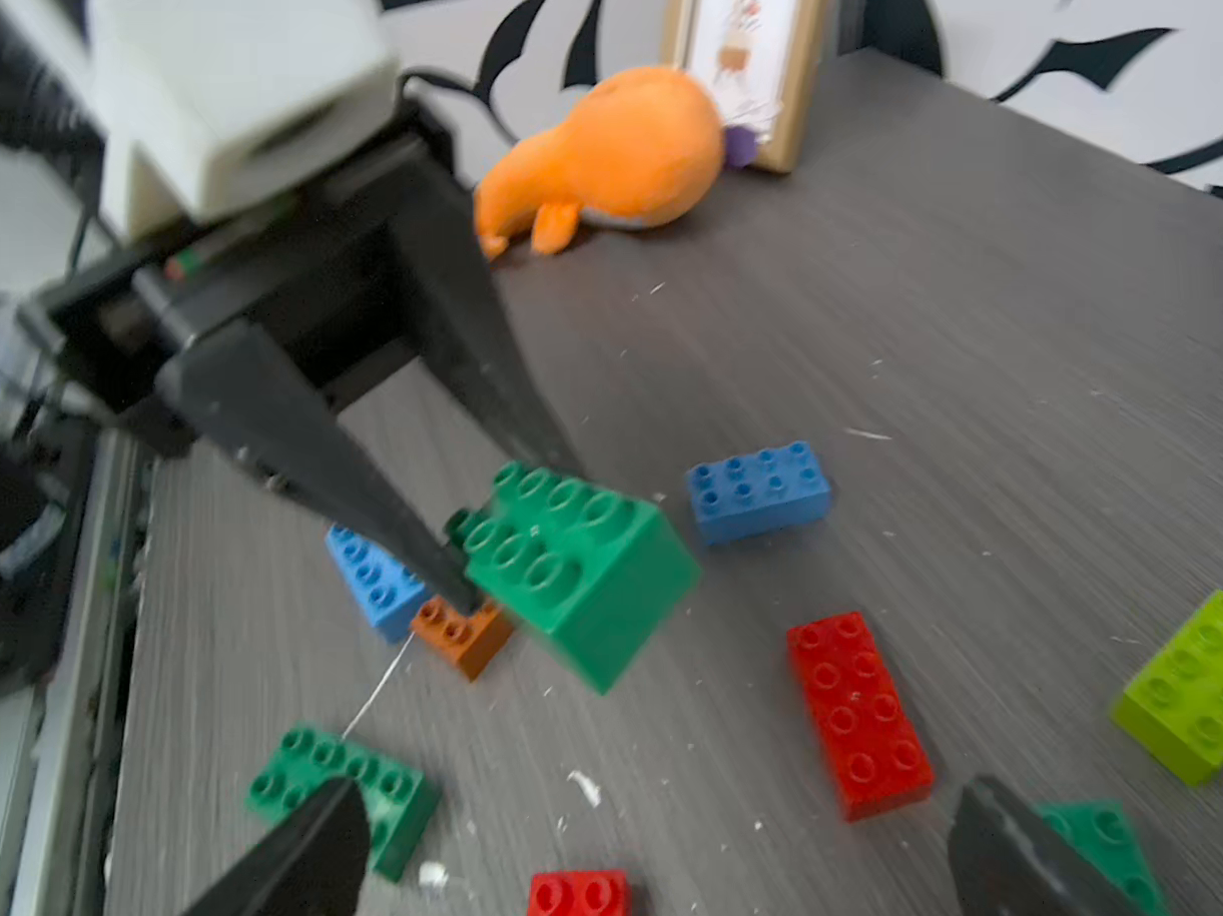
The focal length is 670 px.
Question: Numbering them 1 and 2 from the left in this photo, which gets number 1, the lime bottom brick seen at (1210, 684) or the square orange brick seen at (462, 638)?
Answer: the square orange brick

Question: If the wrist camera were rolled a half turn about its viewing axis before the shot, which side of the lime bottom brick seen at (1210, 684) would the square orange brick seen at (462, 638) appear on, right or left?
Answer: right

Question: If they were exactly equal in size, which would fill less of the frame: the lime bottom brick seen at (1210, 684) or the dark green side brick seen at (576, 555)?
Answer: the lime bottom brick

